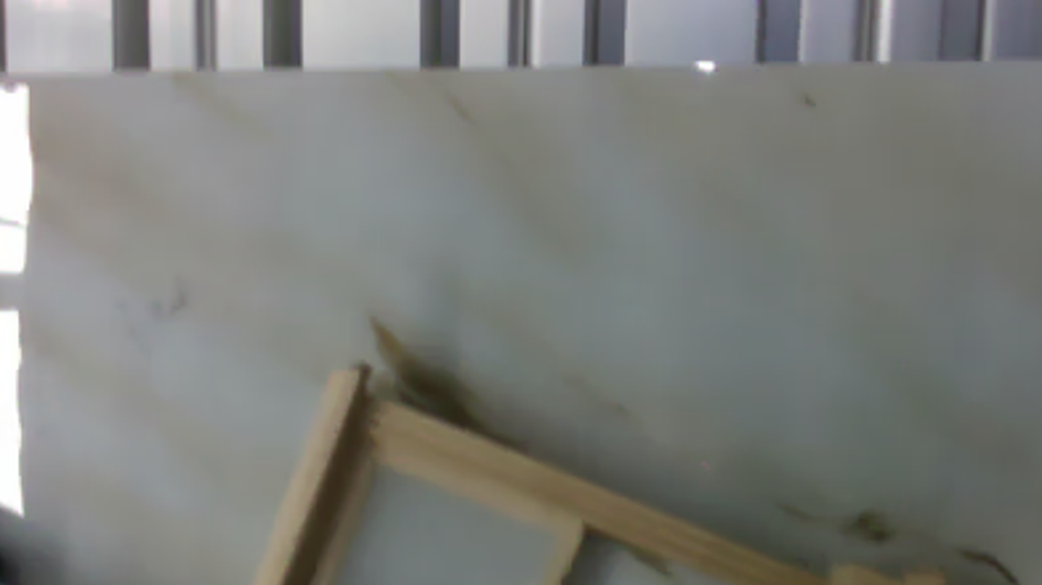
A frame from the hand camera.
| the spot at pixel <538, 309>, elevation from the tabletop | 0 millimetres |
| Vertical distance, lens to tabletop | 286 millimetres |
